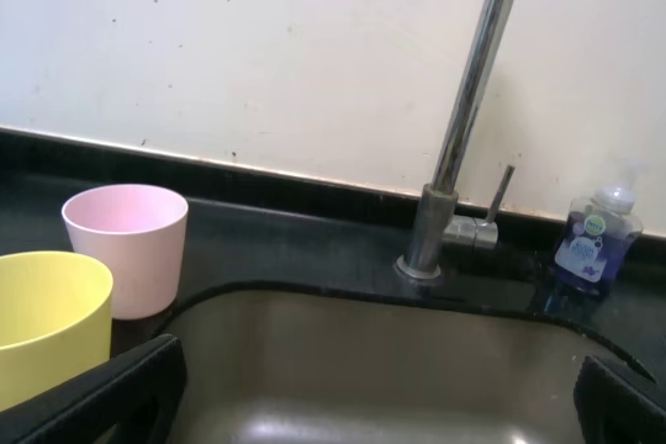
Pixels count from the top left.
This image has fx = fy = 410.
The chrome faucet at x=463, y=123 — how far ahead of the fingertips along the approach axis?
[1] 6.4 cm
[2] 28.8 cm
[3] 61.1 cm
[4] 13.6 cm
2
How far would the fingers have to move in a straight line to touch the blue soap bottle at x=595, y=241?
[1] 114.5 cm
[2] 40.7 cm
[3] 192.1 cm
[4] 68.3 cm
2
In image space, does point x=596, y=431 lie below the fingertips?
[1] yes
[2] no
1
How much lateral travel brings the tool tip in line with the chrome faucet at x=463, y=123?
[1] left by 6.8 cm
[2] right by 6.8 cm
2
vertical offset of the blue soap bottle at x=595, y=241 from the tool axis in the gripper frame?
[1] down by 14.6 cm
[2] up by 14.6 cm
1
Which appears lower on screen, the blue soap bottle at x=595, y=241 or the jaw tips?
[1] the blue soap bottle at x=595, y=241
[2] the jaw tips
2
